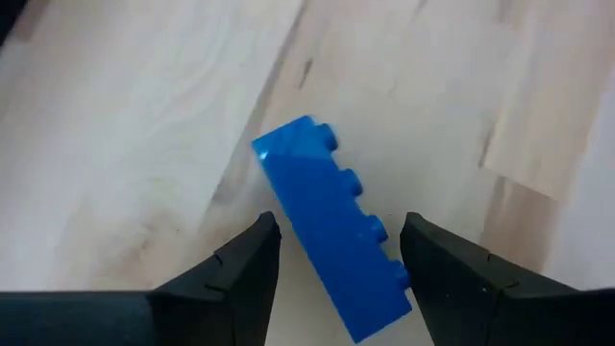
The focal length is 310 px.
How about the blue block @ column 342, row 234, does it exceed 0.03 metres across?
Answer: Nope
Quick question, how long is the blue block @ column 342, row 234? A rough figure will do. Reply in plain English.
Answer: The span of the blue block @ column 342, row 234 along its longest direction is 0.06 metres.
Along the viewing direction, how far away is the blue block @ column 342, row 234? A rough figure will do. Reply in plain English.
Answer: In camera coordinates, the blue block @ column 342, row 234 has a depth of 0.08 metres.
